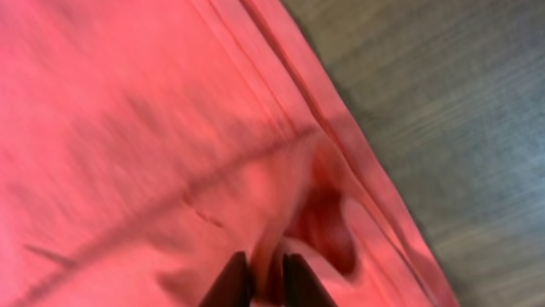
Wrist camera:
depth of the point at <479, 250>	12.9 centimeters
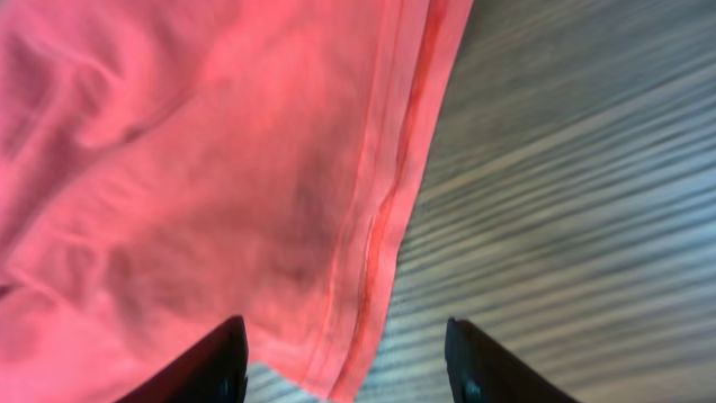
depth of the point at <178, 152>	16.5 centimeters
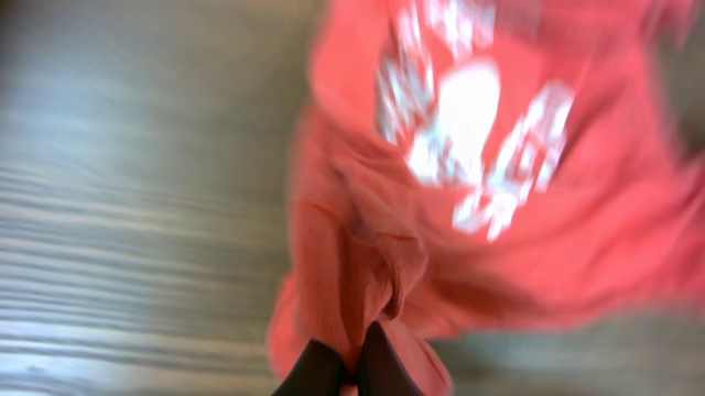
depth of the point at <443, 361>	27.2 centimeters
